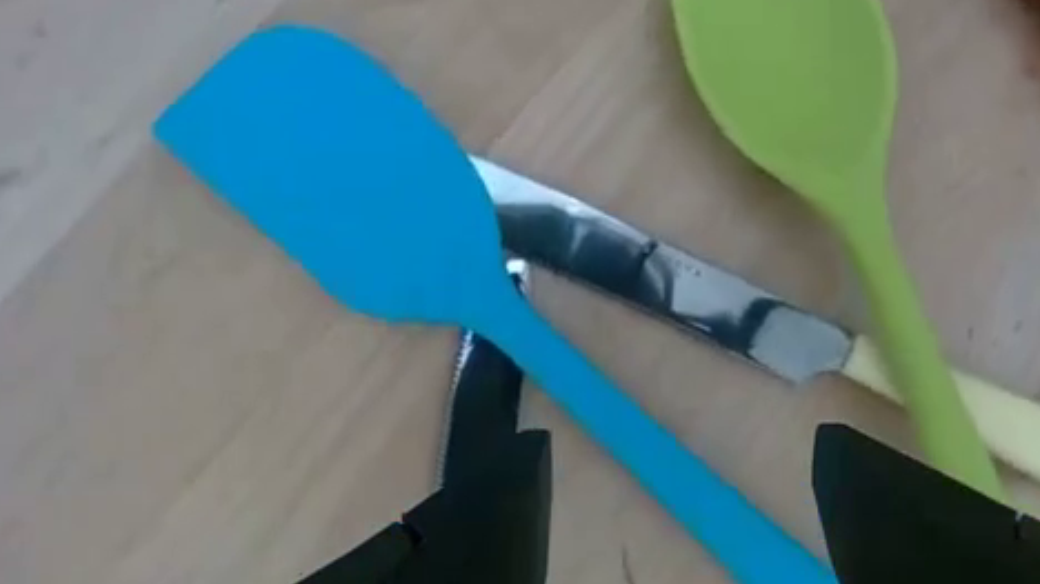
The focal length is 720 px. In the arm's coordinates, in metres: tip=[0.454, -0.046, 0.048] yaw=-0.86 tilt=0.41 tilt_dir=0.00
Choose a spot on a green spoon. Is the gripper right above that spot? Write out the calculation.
Green spoon: pixel (783, 52)
Spot straight below the gripper: (605, 408)
Gap right in the image ≈ 0.036 m
Gap up in the image ≈ 0.074 m
Image right, in the arm's axes = (cos(yaw), sin(yaw)) = (cos(-0.86), sin(-0.86)) = (0.652, -0.758)
Image up, in the arm's axes = (-sin(yaw), cos(yaw)) = (0.758, 0.652)
Move = gap right × image right + gap up × image up = 0.036 × (0.652, -0.758) + 0.074 × (0.758, 0.652) = (0.080, 0.021) m
Target = tip + move = (0.454, -0.046) + (0.080, 0.021) = (0.534, -0.025) m
Distance to move = √(0.080² + 0.021²) = 0.083 m
Lined up (within 0.02 m)? 0.083 ≥ 0.02, so no
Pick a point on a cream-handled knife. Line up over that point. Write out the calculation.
Cream-handled knife: pixel (661, 294)
Spot straight below the gripper: (605, 408)
Gap right in the image ≈ 0.012 m
Gap up in the image ≈ 0.024 m
Image right, in the arm's axes = (cos(yaw), sin(yaw)) = (cos(-0.86), sin(-0.86)) = (0.652, -0.758)
Image up, in the arm's axes = (-sin(yaw), cos(yaw)) = (0.758, 0.652)
Move = gap right × image right + gap up × image up = 0.012 × (0.652, -0.758) + 0.024 × (0.758, 0.652) = (0.026, 0.007) m
Target = tip + move = (0.454, -0.046) + (0.026, 0.007) = (0.480, -0.039) m
Distance to move = √(0.026² + 0.007²) = 0.027 m
Lined up before moving (within 0.02 m)? 0.027 ≥ 0.02, so no
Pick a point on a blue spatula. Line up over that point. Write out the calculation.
Blue spatula: pixel (363, 209)
Spot straight below the gripper: (605, 408)
Gap right in the image ≈ -0.048 m
Gap up in the image ≈ 0.040 m
Image right, in the arm's axes = (cos(yaw), sin(yaw)) = (cos(-0.86), sin(-0.86)) = (0.652, -0.758)
Image up, in the arm's axes = (-sin(yaw), cos(yaw)) = (0.758, 0.652)
Move = gap right × image right + gap up × image up = -0.048 × (0.652, -0.758) + 0.040 × (0.758, 0.652) = (-0.001, 0.062) m
Target = tip + move = (0.454, -0.046) + (-0.001, 0.062) = (0.453, 0.016) m
Distance to move = √((-0.001)² + 0.062²) = 0.062 m
Lined up before moving (within 0.02 m)? 0.062 ≥ 0.02, so no
